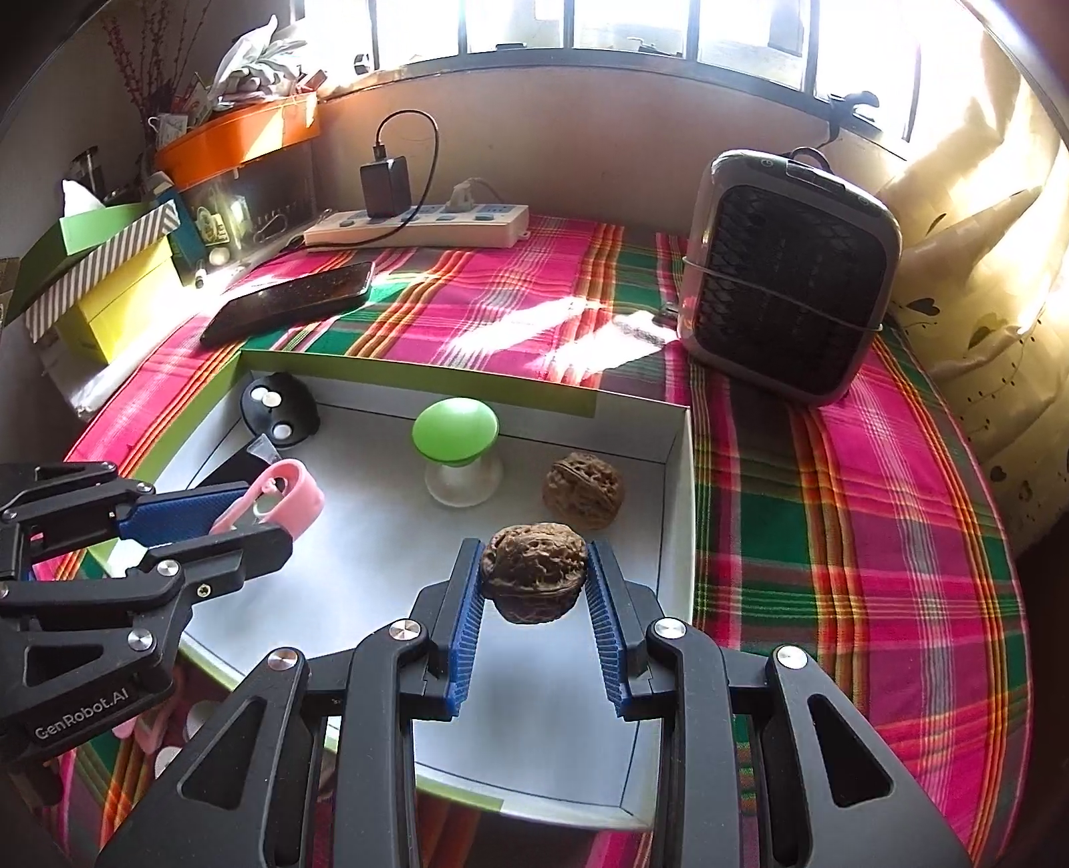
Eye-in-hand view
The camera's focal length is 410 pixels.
[request] Which side of the small heater near [792, 254], left or right from the camera's view, can a gripper come in from sideways with no risk of bumping the walnut near [532, 571]?
[reply] Right.
[request] If this image had been mistakenly mirrored left-to-right, on which side of the small heater near [792, 254] would the walnut near [532, 571] appear, right or left?
[reply] Right.
[request] In a coordinate system for this image where y increases upward, would the small heater near [792, 254] get a lower y value than the green knob near [454, 432]?
[reply] No.
[request] Where should a robot be, left or right of the pink-and-green plaid cloth near [852, 537], to pull it away from the side edge of the picture it's nearest?
[reply] Left.
